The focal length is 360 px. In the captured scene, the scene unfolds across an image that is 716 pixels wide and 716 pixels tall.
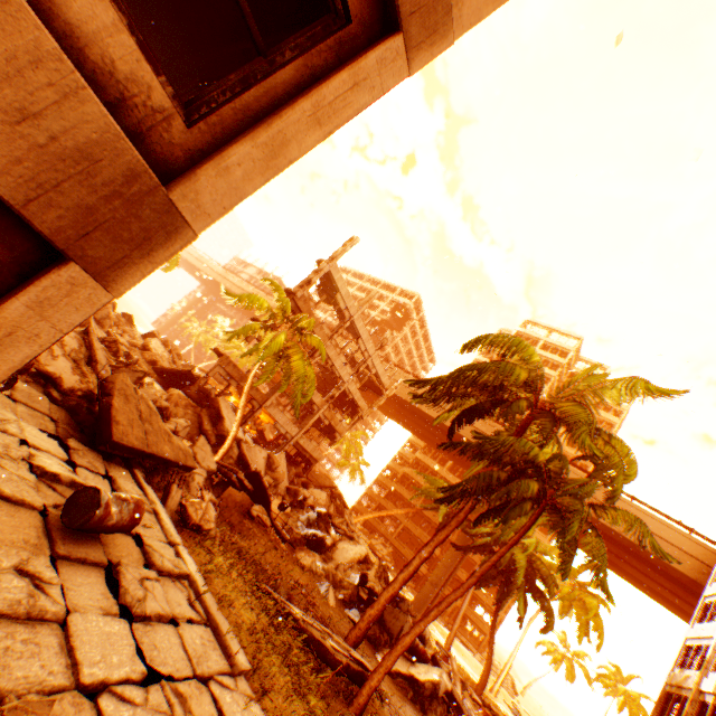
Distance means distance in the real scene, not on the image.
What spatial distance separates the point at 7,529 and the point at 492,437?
9.03m

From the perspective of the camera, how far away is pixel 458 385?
12594 mm

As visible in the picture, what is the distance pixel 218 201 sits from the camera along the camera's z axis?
2469mm

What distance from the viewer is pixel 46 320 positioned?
2082 mm

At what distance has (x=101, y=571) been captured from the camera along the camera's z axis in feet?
15.7

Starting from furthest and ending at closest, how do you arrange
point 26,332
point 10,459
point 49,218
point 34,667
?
point 10,459
point 34,667
point 26,332
point 49,218

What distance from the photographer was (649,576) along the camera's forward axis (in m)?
32.0

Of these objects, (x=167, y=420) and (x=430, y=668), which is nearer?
(x=167, y=420)

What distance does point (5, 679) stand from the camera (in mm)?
2920

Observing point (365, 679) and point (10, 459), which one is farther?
point (365, 679)

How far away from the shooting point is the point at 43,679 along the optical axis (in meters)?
3.15

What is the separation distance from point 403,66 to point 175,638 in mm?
7118

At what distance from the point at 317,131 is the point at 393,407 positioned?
49.1 m

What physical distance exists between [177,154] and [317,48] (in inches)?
52.4

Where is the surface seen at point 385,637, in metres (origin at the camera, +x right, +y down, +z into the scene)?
(1.08, 10.96, 14.06)

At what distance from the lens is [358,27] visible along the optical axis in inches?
109

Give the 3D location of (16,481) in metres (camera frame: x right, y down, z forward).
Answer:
(-4.52, 1.63, 4.73)

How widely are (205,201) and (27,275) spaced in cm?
110

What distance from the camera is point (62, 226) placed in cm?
196

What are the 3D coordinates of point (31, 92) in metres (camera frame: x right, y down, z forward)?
(-1.54, -1.25, 1.69)

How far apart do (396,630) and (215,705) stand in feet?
40.0

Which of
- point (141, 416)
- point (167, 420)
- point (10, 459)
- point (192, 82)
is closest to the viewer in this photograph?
point (192, 82)

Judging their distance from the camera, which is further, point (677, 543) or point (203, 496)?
point (677, 543)
